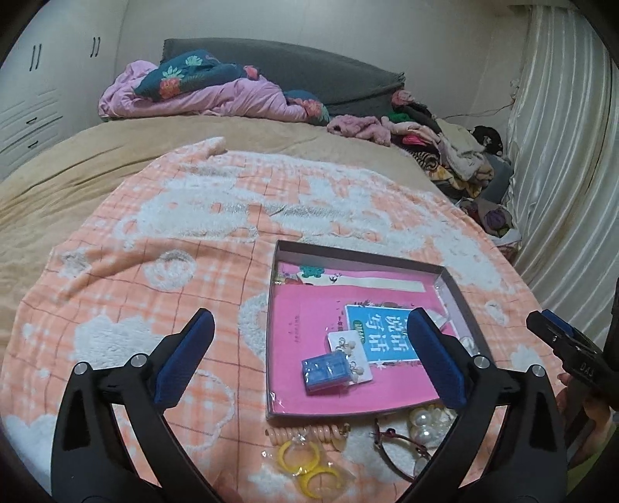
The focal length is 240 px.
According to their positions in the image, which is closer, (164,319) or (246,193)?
(164,319)

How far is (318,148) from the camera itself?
0.932 metres

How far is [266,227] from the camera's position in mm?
400

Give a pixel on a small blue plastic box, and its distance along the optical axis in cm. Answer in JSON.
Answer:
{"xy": [324, 370], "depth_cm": 19.9}

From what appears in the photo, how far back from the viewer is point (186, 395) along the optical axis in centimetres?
16.8

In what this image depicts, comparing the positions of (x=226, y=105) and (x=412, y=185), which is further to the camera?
(x=226, y=105)

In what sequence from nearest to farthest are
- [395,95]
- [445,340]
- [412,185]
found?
[445,340] < [412,185] < [395,95]

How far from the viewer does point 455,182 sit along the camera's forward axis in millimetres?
1516

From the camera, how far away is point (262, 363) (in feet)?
0.729

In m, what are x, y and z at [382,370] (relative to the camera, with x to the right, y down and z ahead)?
(0.084, 0.143, 0.239)

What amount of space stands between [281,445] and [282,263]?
0.241m

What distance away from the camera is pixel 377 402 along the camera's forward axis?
0.208 m

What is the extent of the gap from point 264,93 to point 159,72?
0.651 metres

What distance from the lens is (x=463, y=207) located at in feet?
4.710

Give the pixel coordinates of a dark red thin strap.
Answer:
[402, 445]

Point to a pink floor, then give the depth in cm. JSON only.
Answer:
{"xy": [296, 329], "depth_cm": 26.3}

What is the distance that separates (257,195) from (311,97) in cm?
119.2

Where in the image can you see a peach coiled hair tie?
[300, 432]

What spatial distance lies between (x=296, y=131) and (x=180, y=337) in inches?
47.97

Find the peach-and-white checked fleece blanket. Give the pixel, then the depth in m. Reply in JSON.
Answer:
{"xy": [163, 240], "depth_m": 0.287}

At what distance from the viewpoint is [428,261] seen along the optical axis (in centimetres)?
44.9

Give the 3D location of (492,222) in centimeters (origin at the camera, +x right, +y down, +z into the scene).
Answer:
(124.0, -16.1, 125.8)
